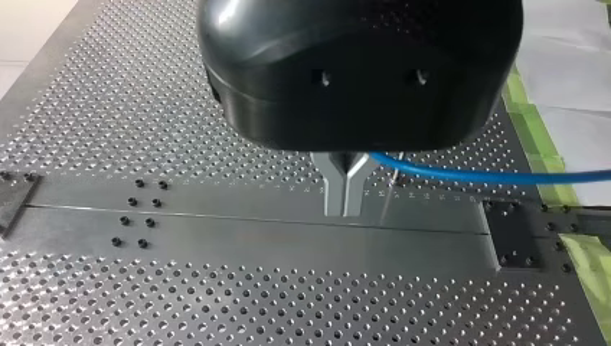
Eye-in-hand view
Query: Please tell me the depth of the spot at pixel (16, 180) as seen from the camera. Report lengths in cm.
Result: 55.9 cm
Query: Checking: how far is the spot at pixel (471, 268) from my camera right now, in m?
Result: 0.512 m
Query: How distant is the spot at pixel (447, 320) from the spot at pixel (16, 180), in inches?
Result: 21.6 in
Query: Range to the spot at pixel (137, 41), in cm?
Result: 78.5 cm
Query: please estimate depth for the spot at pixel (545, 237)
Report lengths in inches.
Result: 21.5 in
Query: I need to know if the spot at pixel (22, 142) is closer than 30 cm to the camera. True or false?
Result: false
